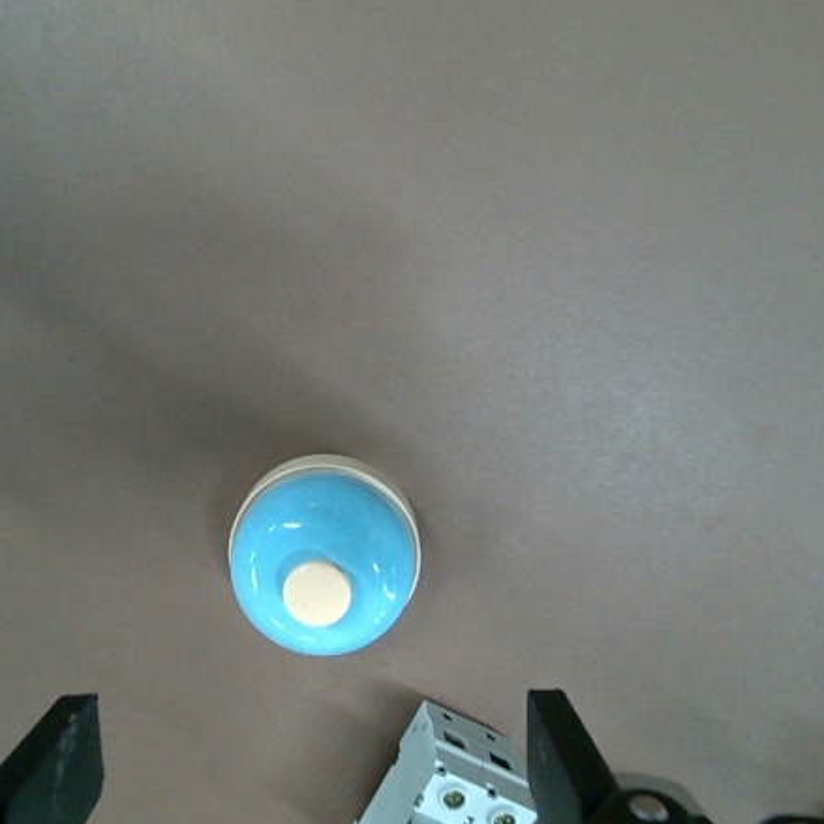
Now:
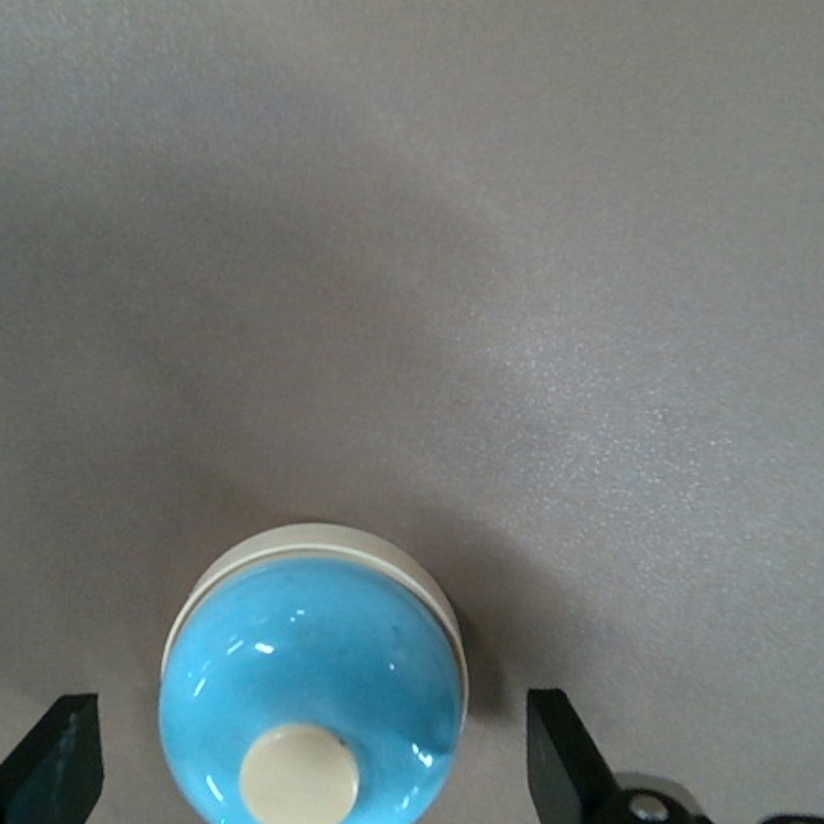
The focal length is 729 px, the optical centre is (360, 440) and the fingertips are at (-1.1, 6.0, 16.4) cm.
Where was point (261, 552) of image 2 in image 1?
[288, 471]
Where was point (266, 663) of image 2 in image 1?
[294, 533]
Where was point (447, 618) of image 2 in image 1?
[406, 509]
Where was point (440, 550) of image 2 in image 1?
[398, 465]
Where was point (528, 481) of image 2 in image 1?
[452, 420]
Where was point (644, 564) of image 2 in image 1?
[530, 468]
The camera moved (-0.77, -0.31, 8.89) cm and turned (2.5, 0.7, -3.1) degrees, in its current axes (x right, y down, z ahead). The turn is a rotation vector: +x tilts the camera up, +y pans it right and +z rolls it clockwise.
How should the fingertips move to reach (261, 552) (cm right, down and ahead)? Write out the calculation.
In image 1: (288, 471)
Lens distortion: small
With the camera's turn undone = (288, 471) rotated by (-2.5, -0.7, 3.1) degrees = (276, 499)
Shift in y = 499 - 552 = -53 px
Pixels from centre = 499 - 440 = 59 px
Depth = (focal length × move down - pixels from centre × move ahead) / shift = (729 × (-0.31) - 59 × 8.89) / (-53) = (-225.99 - 524.51) / (-53) = -750.5 / (-53) = 14.2 cm
Right of the camera = (x - centre x) × depth / focal length = (261 - 360) × 14.2 / 729 = -1.9 cm
Down from the camera = (y - centre y) × depth / focal length = (552 - 440) × 14.2 / 729 = 2.2 cm
Offset = (right, down, depth) - fingertips = (-1.9, 2.2, 14.2) - (-1.1, 6.0, 16.4) = (-0.8, -3.8, -2.2) cm
Between the fingers? no
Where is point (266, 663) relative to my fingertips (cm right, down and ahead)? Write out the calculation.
In image 1: (294, 533)
Lens distortion: small
With the camera's turn undone = (294, 533) rotated by (-2.5, -0.7, 3.1) degrees = (279, 562)
Shift in y = 562 - 663 = -101 px
Pixels from centre = 562 - 440 = 122 px
Depth = (focal length × move down - pixels from centre × move ahead) / shift = (729 × (-0.31) - 122 × 8.89) / (-101) = (-225.99 - 1084.58) / (-101) = -1310.57 / (-101) = 13.0 cm
Right of the camera = (x - centre x) × depth / focal length = (266 - 360) × 13.0 / 729 = -1.7 cm
Down from the camera = (y - centre y) × depth / focal length = (663 - 440) × 13.0 / 729 = 4.0 cm
Offset = (right, down, depth) - fingertips = (-1.7, 4.0, 13.0) - (-1.1, 6.0, 16.4) = (-0.6, -2.0, -3.4) cm
Between the fingers? no
